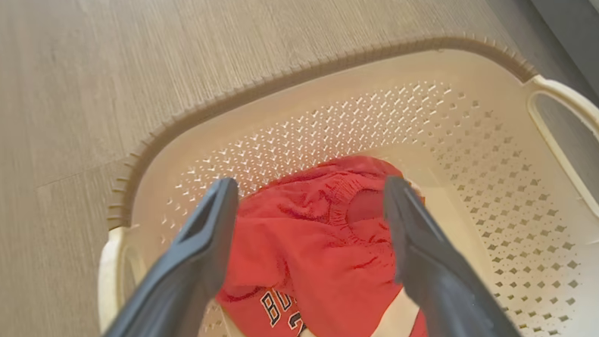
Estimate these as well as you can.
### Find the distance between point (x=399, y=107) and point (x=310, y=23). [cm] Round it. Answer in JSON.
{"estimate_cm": 21}

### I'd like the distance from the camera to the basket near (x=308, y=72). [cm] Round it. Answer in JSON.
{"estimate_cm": 24}

